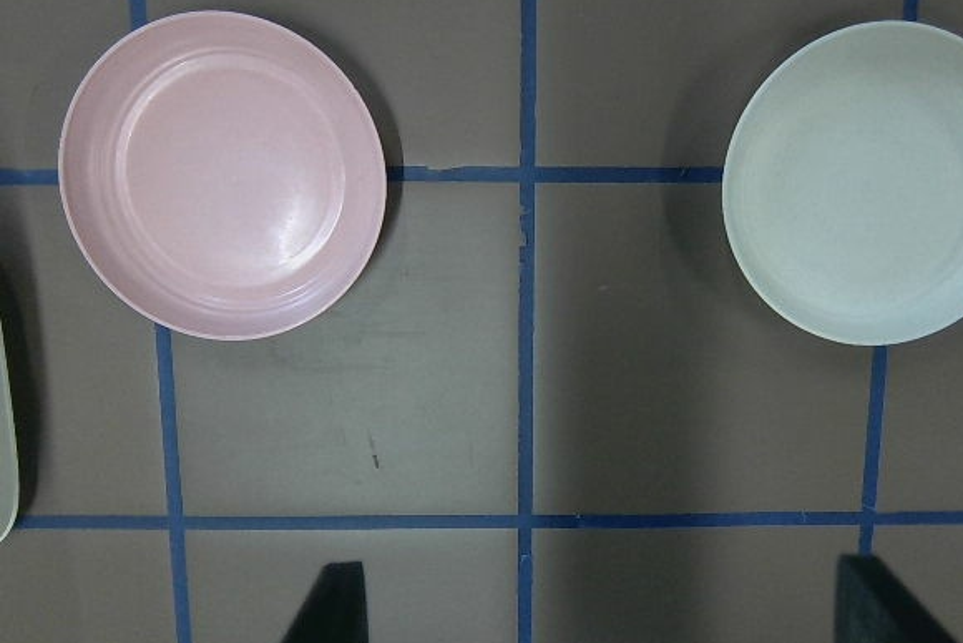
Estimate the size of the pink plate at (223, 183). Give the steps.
Physical span ~ 20.1 cm
Edge pixels: (222, 12), (222, 338)
Span in the image = 338 - 12 = 326 px
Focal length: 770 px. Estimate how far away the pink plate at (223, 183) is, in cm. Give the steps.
Distance from the camera = focal length * physical span / span in the image = 770 * 20.1 / 326 = 47.5 cm
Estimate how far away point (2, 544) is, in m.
0.53
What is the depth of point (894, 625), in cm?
12.2
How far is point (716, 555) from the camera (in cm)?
54.7
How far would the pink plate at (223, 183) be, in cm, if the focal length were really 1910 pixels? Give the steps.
Distance from the camera = focal length * physical span / span in the image = 1910 * 20.1 / 326 = 117.8 cm
